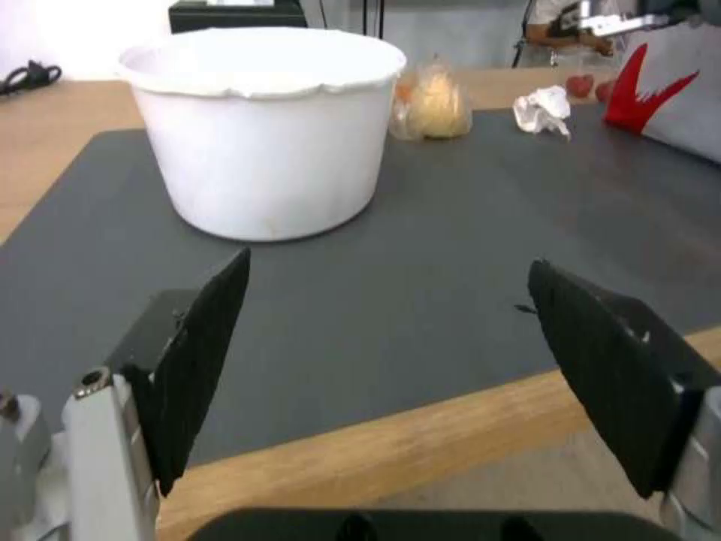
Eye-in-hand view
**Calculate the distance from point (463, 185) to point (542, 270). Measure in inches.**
10.0 inches.

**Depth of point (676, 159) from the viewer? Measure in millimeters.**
438 millimeters.

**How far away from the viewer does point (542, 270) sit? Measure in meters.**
0.122 meters.

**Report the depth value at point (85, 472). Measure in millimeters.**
62 millimeters.

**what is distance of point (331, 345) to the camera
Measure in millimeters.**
212 millimeters.

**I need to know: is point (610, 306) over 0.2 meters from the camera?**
No.

